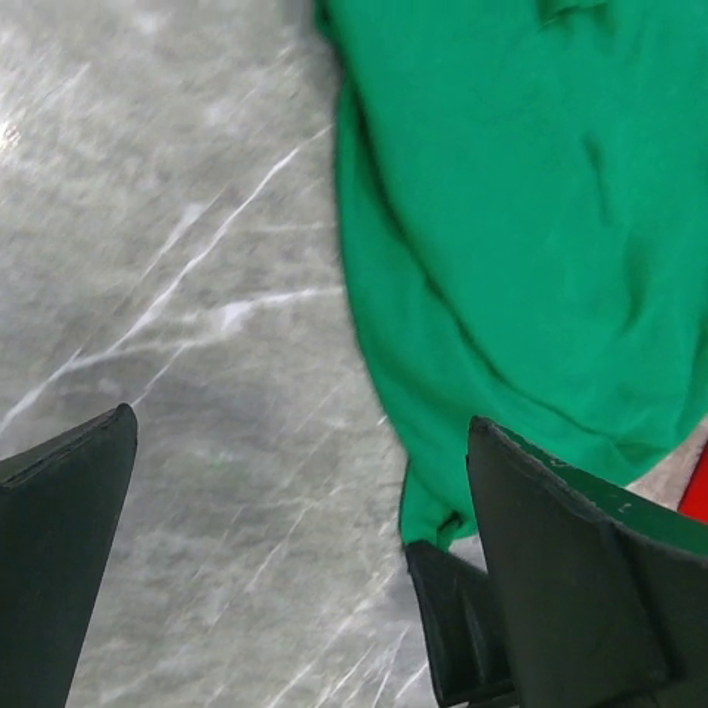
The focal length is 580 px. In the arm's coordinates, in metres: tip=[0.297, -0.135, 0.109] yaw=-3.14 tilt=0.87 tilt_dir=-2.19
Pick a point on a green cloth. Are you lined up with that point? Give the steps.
Green cloth: pixel (546, 185)
Going straight down, the gripper lands at: (169, 359)
Gap right in the image ≈ 0.200 m
Gap up in the image ≈ 0.077 m
Image right, in the arm's axes = (cos(yaw), sin(yaw)) = (cos(-3.14), sin(-3.14)) = (-1.000, -0.002)
Image up, in the arm's axes = (-sin(yaw), cos(yaw)) = (0.002, -1.000)
Move = gap right × image right + gap up × image up = 0.200 × (-1.000, -0.002) + 0.077 × (0.002, -1.000) = (-0.200, -0.077) m
Target = tip + move = (0.297, -0.135) + (-0.200, -0.077) = (0.097, -0.212) m
Length of the move = √((-0.200)² + (-0.077)²) = 0.214 m
Lined up (within 0.02 m)? 0.214 ≥ 0.02, so no
